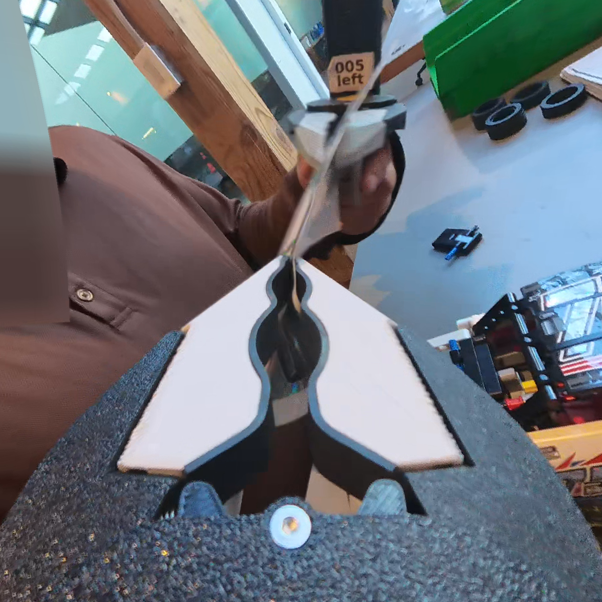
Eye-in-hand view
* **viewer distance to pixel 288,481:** 33.4 cm
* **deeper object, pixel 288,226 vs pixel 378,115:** pixel 288,226
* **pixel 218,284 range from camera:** 39.2 cm
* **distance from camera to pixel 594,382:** 15.9 cm
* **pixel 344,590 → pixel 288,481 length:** 31.6 cm
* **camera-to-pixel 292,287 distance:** 13.0 cm
